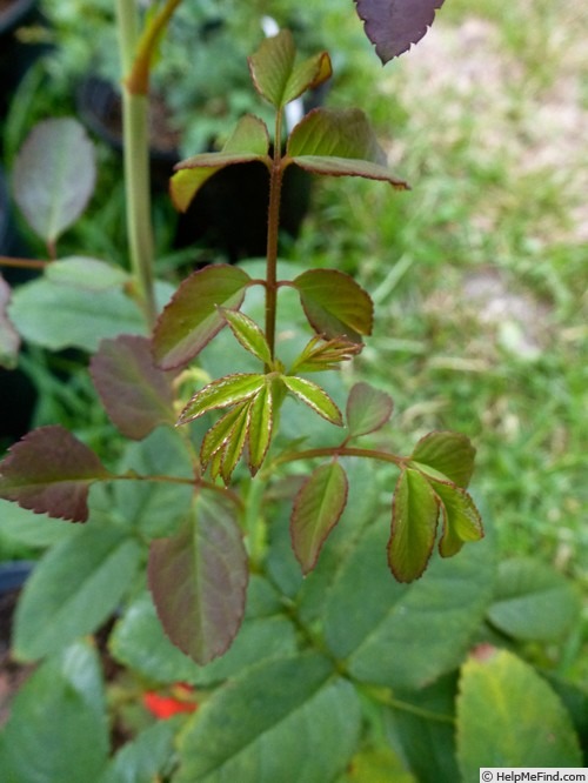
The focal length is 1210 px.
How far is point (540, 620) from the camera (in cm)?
39.6
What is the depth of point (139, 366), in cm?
31.9
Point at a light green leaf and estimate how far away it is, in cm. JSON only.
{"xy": [74, 589], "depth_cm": 38.3}
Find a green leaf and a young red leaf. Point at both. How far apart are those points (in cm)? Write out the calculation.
Green leaf: pixel (178, 666), depth ≈ 34.0 cm
Young red leaf: pixel (201, 580), depth ≈ 29.5 cm
Gap in the image plane ≈ 3.3 cm
Depth gap = 34.0 - 29.5 = 4.5 cm
Straight-line distance = √(gap in the image plane² + depth gap²) = √(3.3² + 4.5²) = 5.6 cm
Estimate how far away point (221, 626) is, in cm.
29.1
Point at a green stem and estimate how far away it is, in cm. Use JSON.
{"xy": [273, 235], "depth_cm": 26.2}
